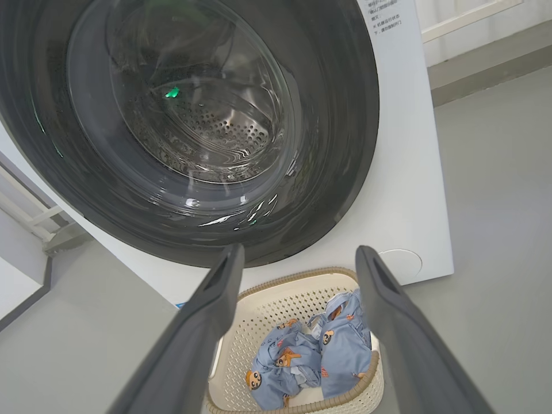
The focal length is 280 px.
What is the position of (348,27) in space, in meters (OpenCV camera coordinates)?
(0.065, -0.160, 0.248)

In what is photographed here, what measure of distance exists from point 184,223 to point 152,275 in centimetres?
18.4

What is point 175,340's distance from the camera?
68 mm

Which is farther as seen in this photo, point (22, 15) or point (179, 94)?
point (179, 94)

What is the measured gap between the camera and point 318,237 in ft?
1.362

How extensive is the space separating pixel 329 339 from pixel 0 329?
5.285 ft

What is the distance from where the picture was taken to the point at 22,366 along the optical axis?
957 millimetres

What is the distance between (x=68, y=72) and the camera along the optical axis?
0.355 m

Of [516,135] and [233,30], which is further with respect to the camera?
[516,135]

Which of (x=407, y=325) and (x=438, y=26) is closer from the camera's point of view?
(x=407, y=325)

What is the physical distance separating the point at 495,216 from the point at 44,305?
167.2cm

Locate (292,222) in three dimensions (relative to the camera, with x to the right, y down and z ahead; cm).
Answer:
(2.4, 2.3, 41.1)

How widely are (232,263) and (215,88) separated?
35.7 centimetres

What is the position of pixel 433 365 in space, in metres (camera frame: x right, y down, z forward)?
(0.034, 0.035, 0.059)

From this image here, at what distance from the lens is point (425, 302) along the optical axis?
1.646 feet

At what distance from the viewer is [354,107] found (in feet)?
0.975

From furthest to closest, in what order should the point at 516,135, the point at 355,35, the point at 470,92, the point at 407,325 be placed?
the point at 470,92 → the point at 516,135 → the point at 355,35 → the point at 407,325

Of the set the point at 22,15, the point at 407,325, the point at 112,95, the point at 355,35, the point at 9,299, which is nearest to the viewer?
the point at 407,325

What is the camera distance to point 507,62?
90.2 centimetres

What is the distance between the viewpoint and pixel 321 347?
1.552ft

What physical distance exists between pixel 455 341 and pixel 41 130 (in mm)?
674

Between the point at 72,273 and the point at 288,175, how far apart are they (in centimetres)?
142.1

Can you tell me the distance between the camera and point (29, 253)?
1.408 metres
